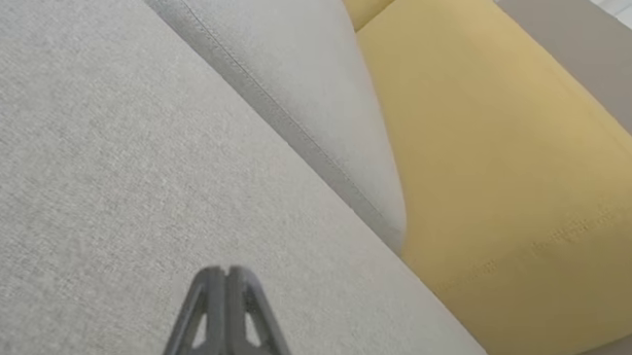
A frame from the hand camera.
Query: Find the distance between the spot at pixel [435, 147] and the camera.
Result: 1038 millimeters
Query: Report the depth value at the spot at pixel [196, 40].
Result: 600 millimeters
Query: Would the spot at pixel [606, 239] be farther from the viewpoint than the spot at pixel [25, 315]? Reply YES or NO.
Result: YES
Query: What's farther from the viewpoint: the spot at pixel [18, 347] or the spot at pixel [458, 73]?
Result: the spot at pixel [458, 73]
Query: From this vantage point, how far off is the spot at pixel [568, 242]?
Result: 770 millimeters
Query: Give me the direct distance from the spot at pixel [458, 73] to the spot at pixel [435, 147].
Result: 224 millimeters
